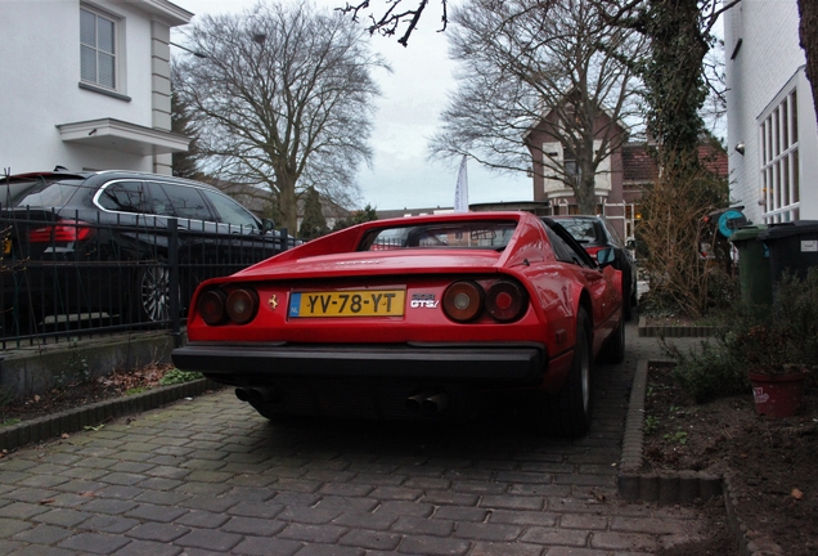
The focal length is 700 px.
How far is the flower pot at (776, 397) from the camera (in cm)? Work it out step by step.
Edge pixels: (749, 376), (804, 376)
Physical size: about 29.4 cm
Size in pixels = 804 - 749 = 55 px
Distance from the camera = focal length * physical size / size in pixels = 700 * 29.4 / 55 = 374.2 cm
